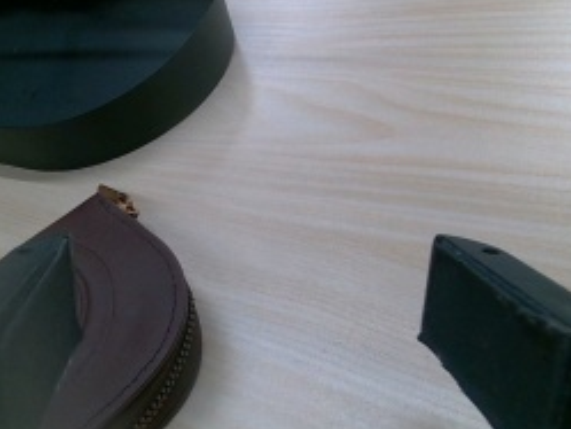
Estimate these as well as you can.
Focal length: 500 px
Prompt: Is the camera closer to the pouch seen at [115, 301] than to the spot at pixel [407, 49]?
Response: yes

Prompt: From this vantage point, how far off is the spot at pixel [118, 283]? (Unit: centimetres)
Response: around 15.5 centimeters

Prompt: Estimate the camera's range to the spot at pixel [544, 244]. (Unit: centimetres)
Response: around 16.8 centimeters

